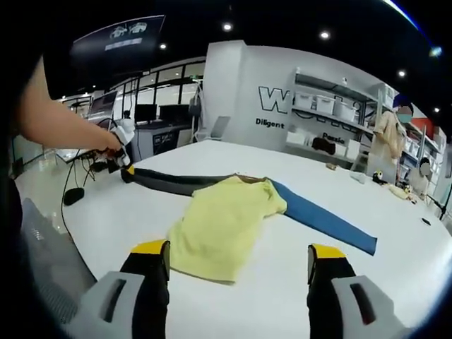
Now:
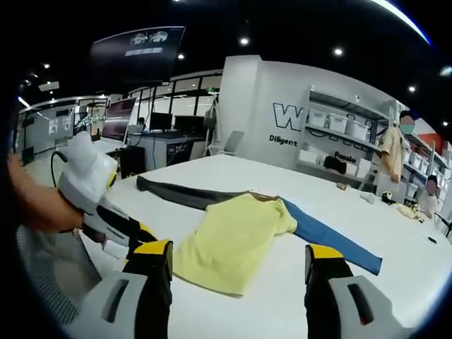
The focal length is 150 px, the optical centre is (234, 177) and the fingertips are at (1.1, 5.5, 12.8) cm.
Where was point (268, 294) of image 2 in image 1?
[261, 279]
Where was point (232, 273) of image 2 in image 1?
[222, 259]
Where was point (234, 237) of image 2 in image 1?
[222, 222]
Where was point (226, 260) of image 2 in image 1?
[216, 246]
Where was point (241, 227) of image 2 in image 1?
[229, 210]
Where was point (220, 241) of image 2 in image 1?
[208, 226]
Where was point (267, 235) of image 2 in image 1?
[256, 218]
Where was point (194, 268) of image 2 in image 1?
[183, 257]
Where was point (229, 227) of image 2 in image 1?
[216, 211]
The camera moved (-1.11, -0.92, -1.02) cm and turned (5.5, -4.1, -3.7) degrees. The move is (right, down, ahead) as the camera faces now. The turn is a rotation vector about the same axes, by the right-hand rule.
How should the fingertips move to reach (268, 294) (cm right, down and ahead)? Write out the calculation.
In image 1: (261, 279)
Lens distortion: too large to triangulate
Estimated depth ≈ 19.2 cm
Right of the camera ≈ 5.8 cm
Down from the camera ≈ 20.1 cm
From the fingertips = (right, down, depth) - fingertips = (5.8, 20.1, 19.2) - (1.1, 5.5, 12.8) = (4.7, 14.6, 6.4) cm
Would the fingertips close on that exact spot? no
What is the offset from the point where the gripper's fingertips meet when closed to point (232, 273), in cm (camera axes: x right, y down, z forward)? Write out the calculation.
In image 1: (222, 259)
Lens distortion: too large to triangulate
Estimated depth ≈ 22.8 cm
Right of the camera ≈ -0.3 cm
Down from the camera ≈ 17.3 cm
From the fingertips = (right, down, depth) - fingertips = (-0.3, 17.3, 22.8) - (1.1, 5.5, 12.8) = (-1.4, 11.8, 10.0) cm
Would the fingertips close on that exact spot? no
